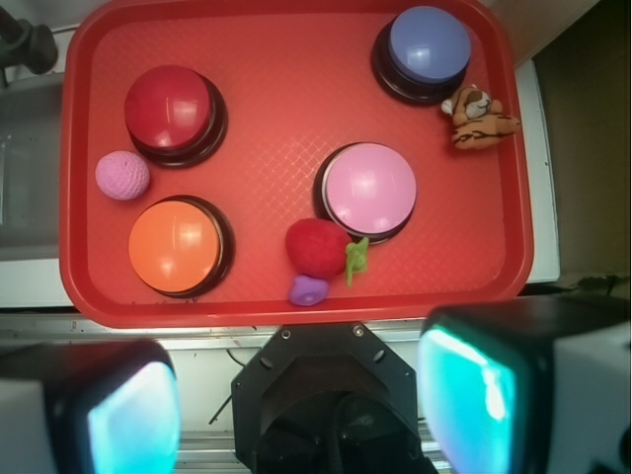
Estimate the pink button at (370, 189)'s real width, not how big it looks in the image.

approx. 76 millimetres

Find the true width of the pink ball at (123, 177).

approx. 41 millimetres

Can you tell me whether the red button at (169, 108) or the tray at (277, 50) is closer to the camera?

the red button

